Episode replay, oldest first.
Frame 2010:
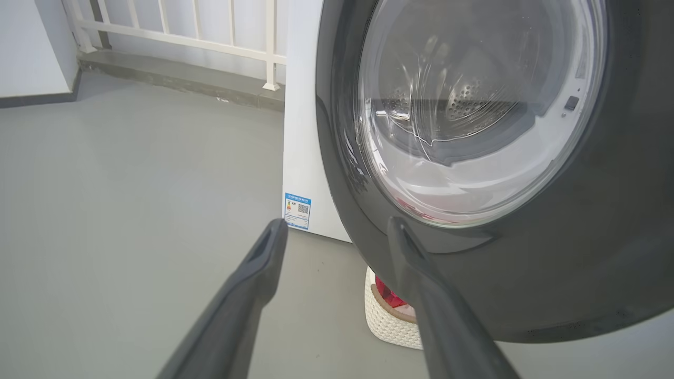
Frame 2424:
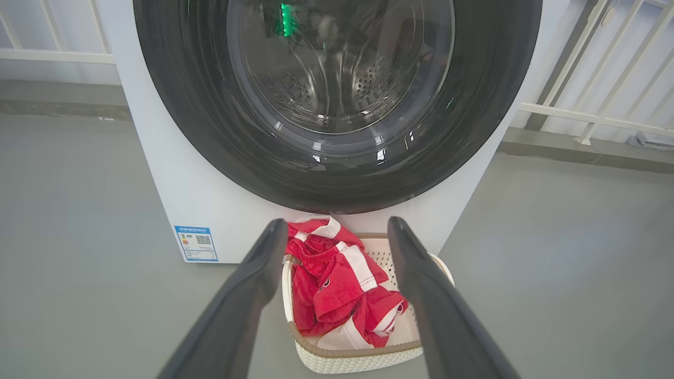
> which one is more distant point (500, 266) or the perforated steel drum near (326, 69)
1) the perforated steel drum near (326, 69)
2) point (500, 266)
2
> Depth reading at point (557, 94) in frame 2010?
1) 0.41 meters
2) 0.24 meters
1
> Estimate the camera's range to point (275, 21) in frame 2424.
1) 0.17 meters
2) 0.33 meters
2
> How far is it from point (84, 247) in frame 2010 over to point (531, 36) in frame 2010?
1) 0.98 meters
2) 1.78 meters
1
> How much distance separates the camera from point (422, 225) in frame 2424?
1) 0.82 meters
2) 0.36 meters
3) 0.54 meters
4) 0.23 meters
3
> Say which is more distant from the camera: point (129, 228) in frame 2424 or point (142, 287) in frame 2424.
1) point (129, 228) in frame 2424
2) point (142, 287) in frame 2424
1
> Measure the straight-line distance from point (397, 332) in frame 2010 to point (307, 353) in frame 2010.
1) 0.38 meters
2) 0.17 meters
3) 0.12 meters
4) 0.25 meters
2
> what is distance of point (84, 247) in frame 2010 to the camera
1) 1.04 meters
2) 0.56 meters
2
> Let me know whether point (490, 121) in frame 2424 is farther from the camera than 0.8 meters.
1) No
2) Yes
1
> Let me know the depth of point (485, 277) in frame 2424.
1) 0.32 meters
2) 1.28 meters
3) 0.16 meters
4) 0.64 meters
4
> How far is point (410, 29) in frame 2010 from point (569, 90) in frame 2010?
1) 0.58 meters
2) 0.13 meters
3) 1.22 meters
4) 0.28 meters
4
